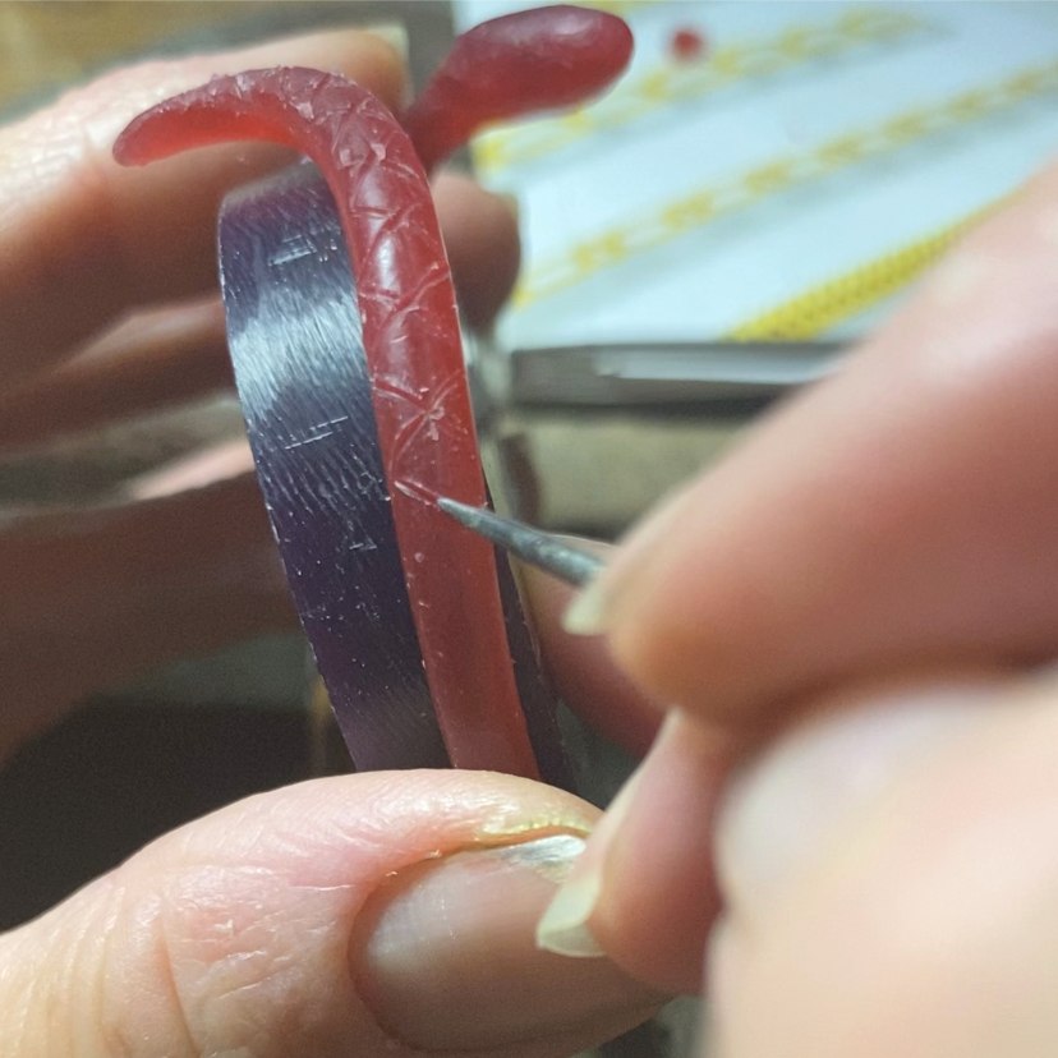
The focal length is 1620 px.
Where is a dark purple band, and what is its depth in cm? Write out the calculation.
Pixel: (337, 477)
Edge pixels: (245, 191), (429, 763)
Size in pixels = sqrt((429 - 245)^2 + (763 - 191)^2) = 601 px
True size ≈ 2.9 cm
Depth = focal length * true size / size in pixels = 1620 * 2.9 / 601 = 7.8 cm
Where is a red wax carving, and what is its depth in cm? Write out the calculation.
Pixel: (395, 371)
Edge pixels: (288, 69), (528, 774)
Size in pixels = sqrt((528 - 288)^2 + (774 - 69)^2) = 745 px
True size ≈ 3.4 cm
Depth = focal length * true size / size in pixels = 1620 * 3.4 / 745 = 7.4 cm
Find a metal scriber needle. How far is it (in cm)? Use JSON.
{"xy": [527, 542], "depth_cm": 6.7}
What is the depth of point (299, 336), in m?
0.080
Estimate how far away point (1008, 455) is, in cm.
5.4
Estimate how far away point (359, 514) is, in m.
0.077
